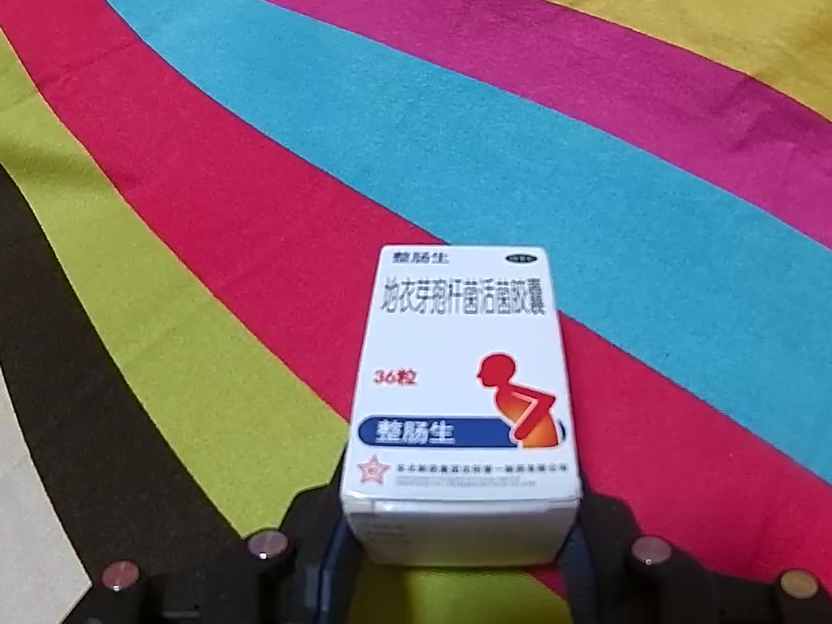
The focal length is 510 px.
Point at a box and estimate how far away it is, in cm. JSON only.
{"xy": [462, 471], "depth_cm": 9.2}
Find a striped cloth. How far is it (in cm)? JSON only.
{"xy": [122, 149], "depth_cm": 21.9}
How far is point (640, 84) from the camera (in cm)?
18.7
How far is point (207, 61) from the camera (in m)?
0.244
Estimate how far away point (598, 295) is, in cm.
15.8
